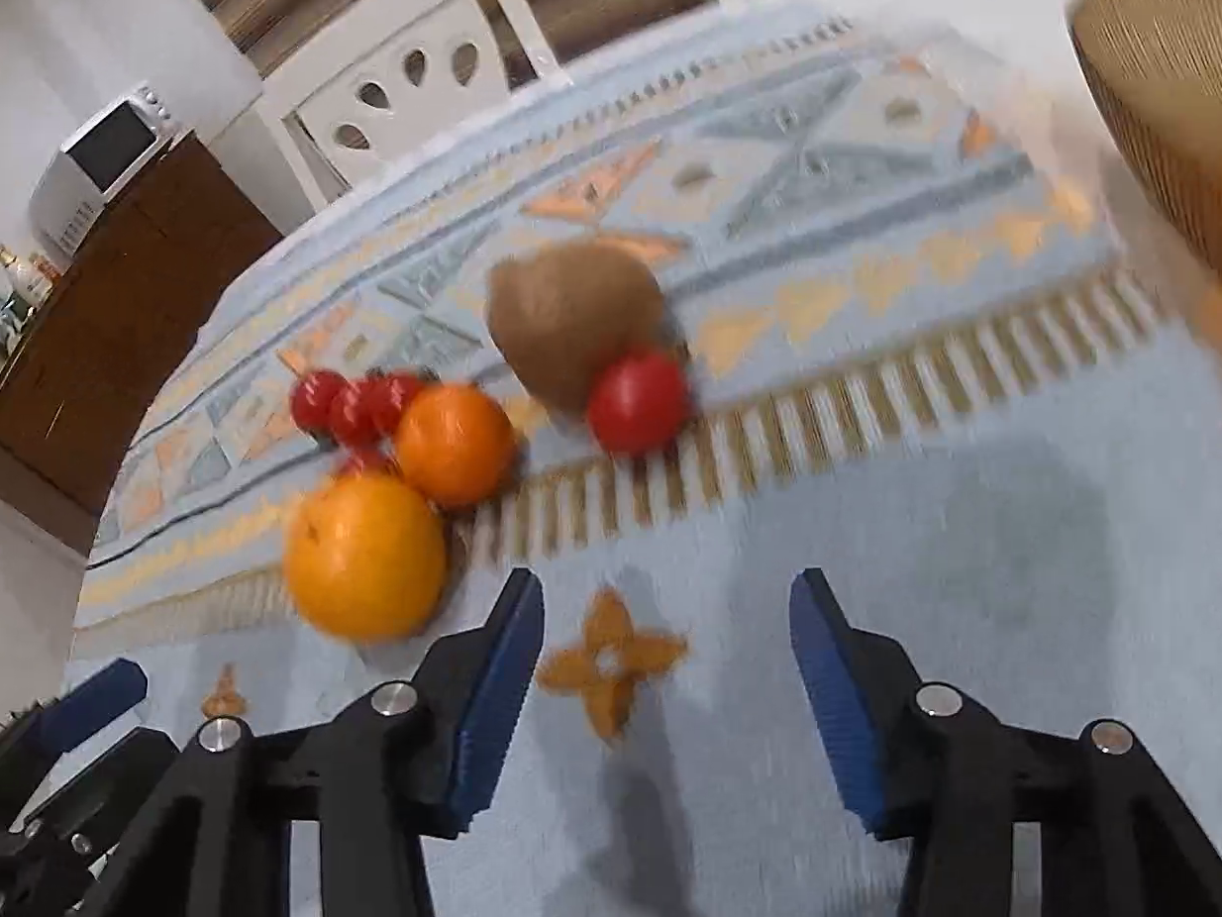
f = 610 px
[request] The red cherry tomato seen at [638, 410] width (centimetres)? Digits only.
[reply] 3.0
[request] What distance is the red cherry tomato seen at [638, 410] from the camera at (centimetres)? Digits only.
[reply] 17.2
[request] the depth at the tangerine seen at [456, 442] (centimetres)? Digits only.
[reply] 18.6
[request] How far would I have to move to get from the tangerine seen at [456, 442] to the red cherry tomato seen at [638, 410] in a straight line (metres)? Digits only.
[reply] 0.061
